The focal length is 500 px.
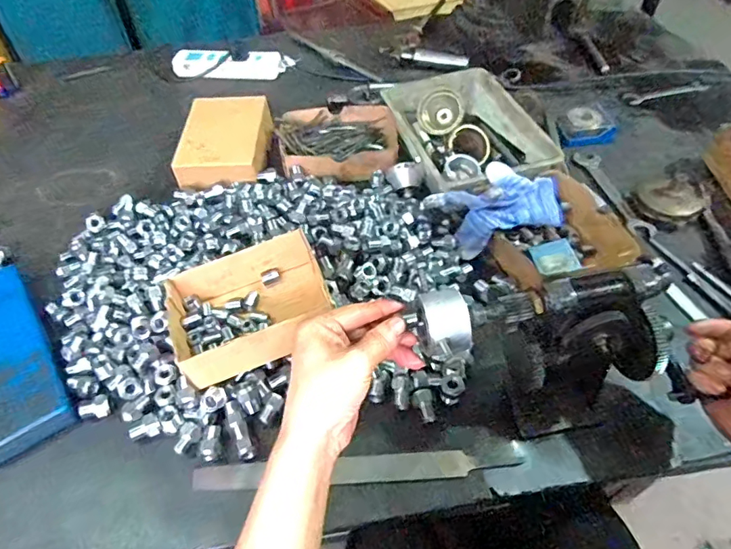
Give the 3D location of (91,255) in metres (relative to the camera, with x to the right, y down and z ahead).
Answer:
(-0.354, -0.024, 0.614)

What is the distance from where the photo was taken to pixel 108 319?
0.533 meters

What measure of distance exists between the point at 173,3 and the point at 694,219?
2.015 meters

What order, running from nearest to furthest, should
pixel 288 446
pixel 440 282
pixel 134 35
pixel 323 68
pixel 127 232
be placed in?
pixel 288 446 < pixel 440 282 < pixel 127 232 < pixel 323 68 < pixel 134 35

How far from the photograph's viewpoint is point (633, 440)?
1.619 ft

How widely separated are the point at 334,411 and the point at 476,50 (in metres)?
0.924

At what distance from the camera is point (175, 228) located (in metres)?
0.638

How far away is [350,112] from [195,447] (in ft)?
1.802

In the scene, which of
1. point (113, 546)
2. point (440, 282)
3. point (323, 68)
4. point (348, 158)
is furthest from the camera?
point (323, 68)

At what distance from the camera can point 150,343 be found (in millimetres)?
511

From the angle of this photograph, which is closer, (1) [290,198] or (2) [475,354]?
(2) [475,354]

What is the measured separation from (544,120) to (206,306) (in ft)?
1.998

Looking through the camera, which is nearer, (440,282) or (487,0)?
(440,282)

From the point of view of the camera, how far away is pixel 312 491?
30.8 centimetres

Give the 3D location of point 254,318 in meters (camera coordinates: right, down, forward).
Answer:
(-0.116, 0.046, 0.507)

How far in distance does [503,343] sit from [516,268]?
0.390 ft

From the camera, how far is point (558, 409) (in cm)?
49.9

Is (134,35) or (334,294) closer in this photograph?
(334,294)

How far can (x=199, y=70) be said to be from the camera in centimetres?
92.7

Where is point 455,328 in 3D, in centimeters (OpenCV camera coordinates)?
(6.3, 3.9, 36.0)

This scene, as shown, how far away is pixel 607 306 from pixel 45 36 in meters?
2.425

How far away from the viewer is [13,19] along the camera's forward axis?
1928 millimetres

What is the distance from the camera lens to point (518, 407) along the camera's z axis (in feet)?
1.646
